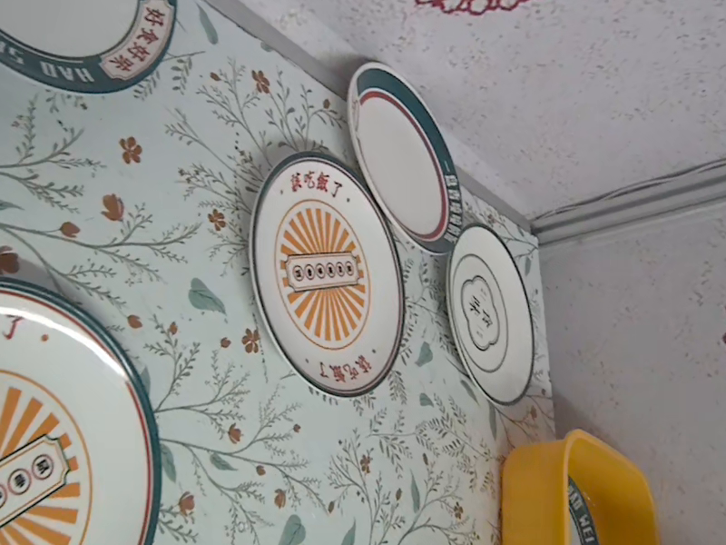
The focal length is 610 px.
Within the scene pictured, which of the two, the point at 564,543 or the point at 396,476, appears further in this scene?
the point at 564,543

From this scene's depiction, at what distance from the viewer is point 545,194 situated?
861 millimetres

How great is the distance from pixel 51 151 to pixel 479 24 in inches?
15.60

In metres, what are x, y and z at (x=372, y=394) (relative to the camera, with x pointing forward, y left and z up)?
(0.508, -0.002, -0.095)

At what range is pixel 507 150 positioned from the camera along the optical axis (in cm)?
76.1

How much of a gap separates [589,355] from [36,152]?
73.3cm

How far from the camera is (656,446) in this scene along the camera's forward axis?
0.781 m

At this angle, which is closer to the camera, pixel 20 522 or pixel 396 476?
pixel 20 522

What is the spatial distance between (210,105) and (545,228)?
60.3 cm

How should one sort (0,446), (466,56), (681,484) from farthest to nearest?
(681,484) → (466,56) → (0,446)

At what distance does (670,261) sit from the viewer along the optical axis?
0.827 metres

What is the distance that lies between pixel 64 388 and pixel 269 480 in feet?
0.516

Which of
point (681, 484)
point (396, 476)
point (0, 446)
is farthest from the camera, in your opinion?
point (681, 484)

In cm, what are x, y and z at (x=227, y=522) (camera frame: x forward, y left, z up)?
(36.4, 8.7, -14.5)

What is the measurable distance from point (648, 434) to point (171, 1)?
2.299ft

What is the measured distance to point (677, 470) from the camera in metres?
0.762

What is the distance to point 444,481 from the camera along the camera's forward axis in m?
0.564

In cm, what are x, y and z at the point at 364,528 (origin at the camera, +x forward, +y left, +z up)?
(46.5, 0.4, -18.2)

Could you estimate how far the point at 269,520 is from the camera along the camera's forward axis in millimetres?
393

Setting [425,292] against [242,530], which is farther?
[425,292]

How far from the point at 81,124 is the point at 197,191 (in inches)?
3.40

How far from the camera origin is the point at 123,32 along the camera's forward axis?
36.7 cm

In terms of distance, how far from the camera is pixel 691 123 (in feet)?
2.366
